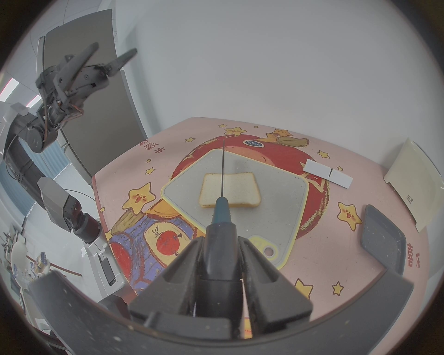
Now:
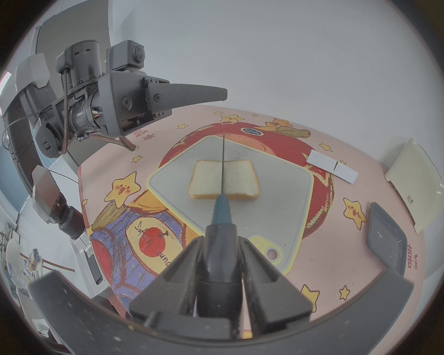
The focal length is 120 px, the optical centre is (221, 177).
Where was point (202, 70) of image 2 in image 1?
[205, 85]
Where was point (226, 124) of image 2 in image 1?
[230, 137]
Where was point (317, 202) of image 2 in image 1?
[312, 207]
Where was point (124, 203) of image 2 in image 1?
[141, 210]
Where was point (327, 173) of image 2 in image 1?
[323, 180]
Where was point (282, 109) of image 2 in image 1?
[282, 120]
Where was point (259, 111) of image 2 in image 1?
[260, 122]
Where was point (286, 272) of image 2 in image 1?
[281, 267]
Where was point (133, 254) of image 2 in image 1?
[151, 253]
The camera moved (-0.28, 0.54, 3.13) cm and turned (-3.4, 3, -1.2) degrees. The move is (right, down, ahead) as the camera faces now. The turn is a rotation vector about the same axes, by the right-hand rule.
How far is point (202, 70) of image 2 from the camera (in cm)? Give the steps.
Same point in image 1: (205, 85)
Lens distortion: too large to triangulate
Depth ≈ 38.7 cm
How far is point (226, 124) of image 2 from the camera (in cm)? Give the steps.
Same point in image 1: (230, 137)
Lens distortion: small
With the camera's turn undone = (230, 137) rotated by (3.4, -3, 1.2) degrees = (225, 129)
Shift in y = 129 − 124 = 5 px, too small to triangulate
Depth ≈ 33.5 cm
